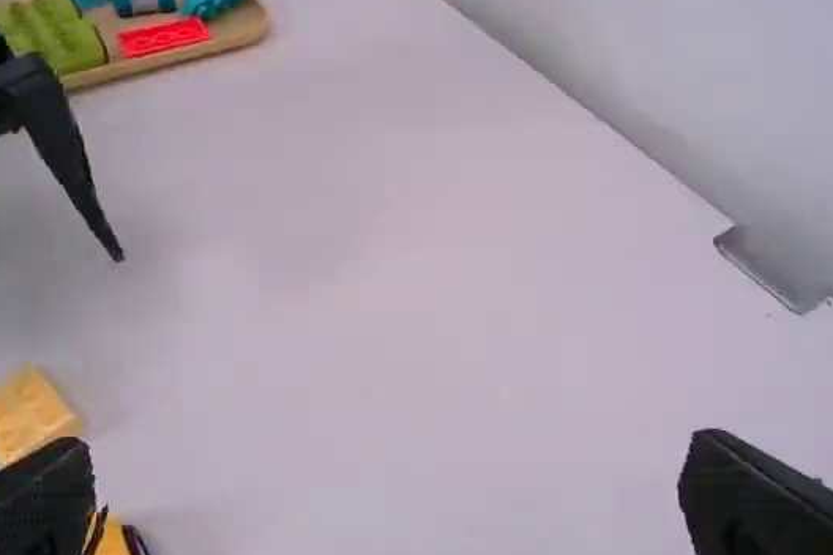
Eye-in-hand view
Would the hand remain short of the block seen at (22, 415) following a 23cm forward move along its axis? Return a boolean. false
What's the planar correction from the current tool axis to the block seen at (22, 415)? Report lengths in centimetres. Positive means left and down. +15.8, +11.0
